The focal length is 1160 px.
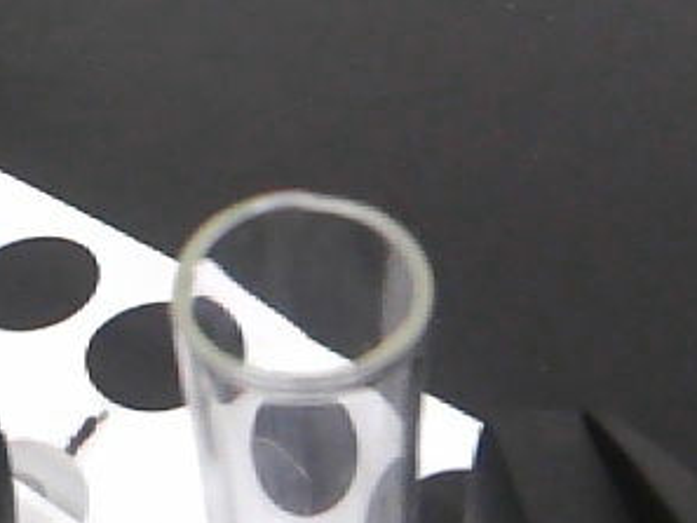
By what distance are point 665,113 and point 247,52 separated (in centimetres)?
14.3

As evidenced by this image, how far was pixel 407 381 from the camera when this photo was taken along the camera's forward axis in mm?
96

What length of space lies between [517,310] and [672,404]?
0.05 m

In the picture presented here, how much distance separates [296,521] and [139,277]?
107 millimetres

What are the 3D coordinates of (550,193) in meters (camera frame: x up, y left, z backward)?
(0.021, -0.062, -0.363)

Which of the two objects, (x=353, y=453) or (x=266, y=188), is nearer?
(x=353, y=453)

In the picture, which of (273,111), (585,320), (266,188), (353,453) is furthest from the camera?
(273,111)

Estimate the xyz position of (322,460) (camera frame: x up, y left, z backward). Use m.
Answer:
(-0.016, 0.002, -0.096)

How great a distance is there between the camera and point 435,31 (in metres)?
0.42

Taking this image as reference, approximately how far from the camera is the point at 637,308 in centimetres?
33.1

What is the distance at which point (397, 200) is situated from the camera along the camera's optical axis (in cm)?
35.9

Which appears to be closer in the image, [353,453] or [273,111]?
[353,453]

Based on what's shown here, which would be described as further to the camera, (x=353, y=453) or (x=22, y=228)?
(x=22, y=228)

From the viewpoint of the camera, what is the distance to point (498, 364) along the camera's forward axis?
1.034 feet

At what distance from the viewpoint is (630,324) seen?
327mm

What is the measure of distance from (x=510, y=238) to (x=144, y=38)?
0.16 metres

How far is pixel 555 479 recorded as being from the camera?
104mm

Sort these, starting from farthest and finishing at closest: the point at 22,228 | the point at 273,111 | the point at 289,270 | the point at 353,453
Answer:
the point at 273,111, the point at 22,228, the point at 289,270, the point at 353,453

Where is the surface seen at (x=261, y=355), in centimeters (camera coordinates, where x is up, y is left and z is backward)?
(-1.0, 0.9, -12.7)

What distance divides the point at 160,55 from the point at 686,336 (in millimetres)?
201

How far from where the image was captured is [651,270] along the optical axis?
0.34 meters

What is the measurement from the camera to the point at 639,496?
0.10m

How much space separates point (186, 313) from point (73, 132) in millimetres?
286
